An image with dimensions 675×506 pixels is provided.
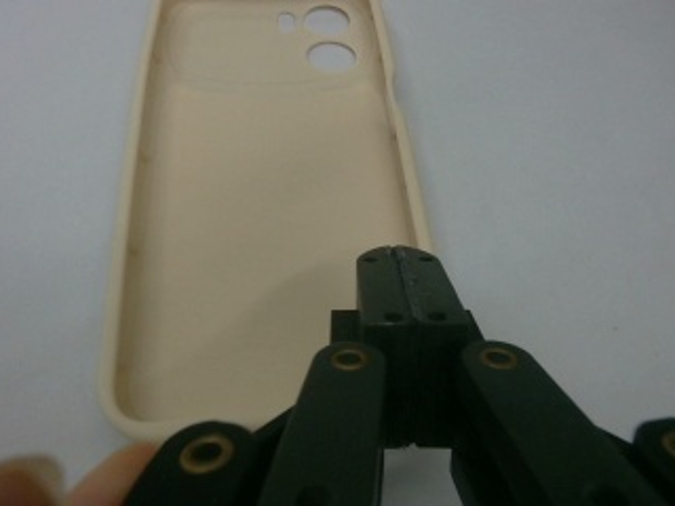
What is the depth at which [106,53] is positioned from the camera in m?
0.17

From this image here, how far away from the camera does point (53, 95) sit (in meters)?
0.16

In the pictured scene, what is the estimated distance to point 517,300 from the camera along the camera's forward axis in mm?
124

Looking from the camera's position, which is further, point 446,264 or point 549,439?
point 446,264

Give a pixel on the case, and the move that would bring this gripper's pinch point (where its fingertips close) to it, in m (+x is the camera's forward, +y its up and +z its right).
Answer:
[258,211], offset (0.024, 0.020, -0.038)

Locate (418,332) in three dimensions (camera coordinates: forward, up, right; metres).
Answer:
(0.073, -0.013, 0.013)

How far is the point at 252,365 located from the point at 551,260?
0.09 m

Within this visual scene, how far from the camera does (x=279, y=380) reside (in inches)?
3.99

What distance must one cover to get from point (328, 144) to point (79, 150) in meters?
0.08

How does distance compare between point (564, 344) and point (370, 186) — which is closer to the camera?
point (564, 344)

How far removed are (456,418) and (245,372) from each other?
50 mm

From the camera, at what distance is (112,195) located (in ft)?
0.46

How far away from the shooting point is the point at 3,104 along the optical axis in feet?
0.51

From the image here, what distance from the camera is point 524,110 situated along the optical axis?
0.16 m

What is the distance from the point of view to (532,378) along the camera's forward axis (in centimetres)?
6.1

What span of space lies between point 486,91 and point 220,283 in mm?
113

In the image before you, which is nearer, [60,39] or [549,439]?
[549,439]

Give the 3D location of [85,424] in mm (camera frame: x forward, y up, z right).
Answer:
(109, -40, -59)
